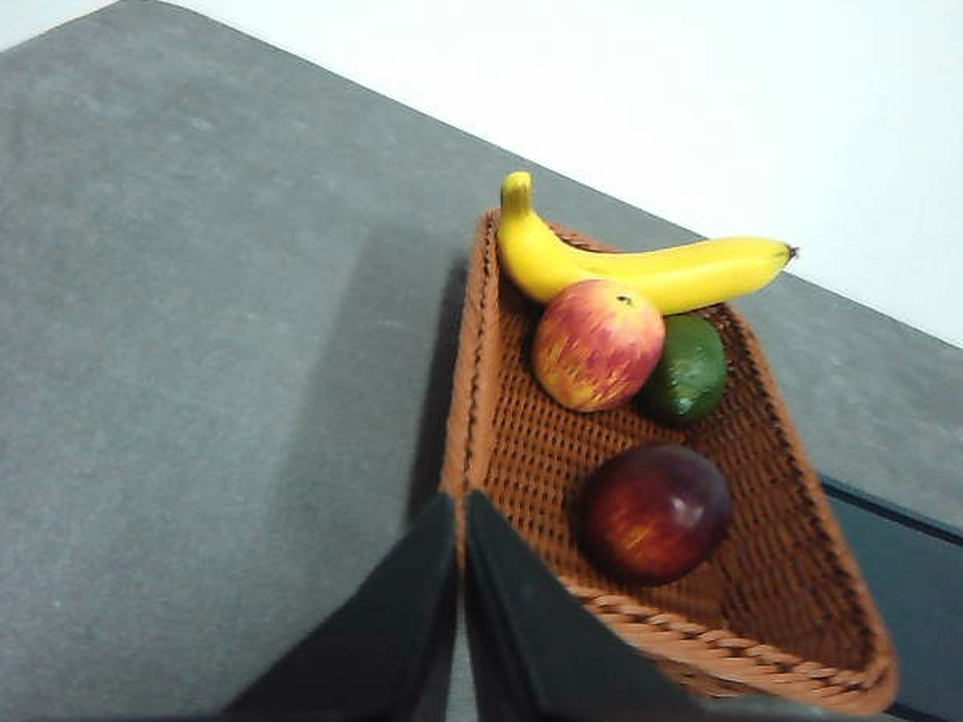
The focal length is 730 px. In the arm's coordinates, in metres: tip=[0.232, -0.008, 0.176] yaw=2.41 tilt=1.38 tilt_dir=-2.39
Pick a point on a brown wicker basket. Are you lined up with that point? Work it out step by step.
Brown wicker basket: at (769, 628)
Spot straight below the gripper: below the picture
Error right in the picture ≈ 0.203 m
Error up in the picture ≈ 0.119 m
Picture right, in the arm's axes = (cos(yaw), sin(yaw)) = (cos(2.41), sin(2.41)) = (-0.744, 0.668)
Picture up, in the arm's axes = (-sin(yaw), cos(yaw)) = (-0.668, -0.744)
Move = error right * picture right + error up * picture up = 0.203 * (-0.744, 0.668) + 0.119 * (-0.668, -0.744) = (-0.231, 0.047) m
Target = tip + move = (0.232, -0.008) + (-0.231, 0.047) = (0.001, 0.039) m
Distance to move = sqrt((-0.231)^2 + 0.047^2) = 0.236 m
Lined up (within 0.02 m)? 0.236 >= 0.02, so no
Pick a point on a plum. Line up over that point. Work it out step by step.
Plum: at (657, 511)
Spot straight below the gripper: below the picture
Error right in the picture ≈ 0.128 m
Error up in the picture ≈ 0.133 m
Picture right, in the arm's axes = (cos(yaw), sin(yaw)) = (cos(2.41), sin(2.41)) = (-0.744, 0.668)
Picture up, in the arm's axes = (-sin(yaw), cos(yaw)) = (-0.668, -0.744)
Move = error right * picture right + error up * picture up = 0.128 * (-0.744, 0.668) + 0.133 * (-0.668, -0.744) = (-0.184, -0.013) m
Target = tip + move = (0.232, -0.008) + (-0.184, -0.013) = (0.048, -0.021) m
Distance to move = sqrt((-0.184)^2 + (-0.013)^2) = 0.184 m
Lined up before moving (within 0.02 m)? 0.184 >= 0.02, so no
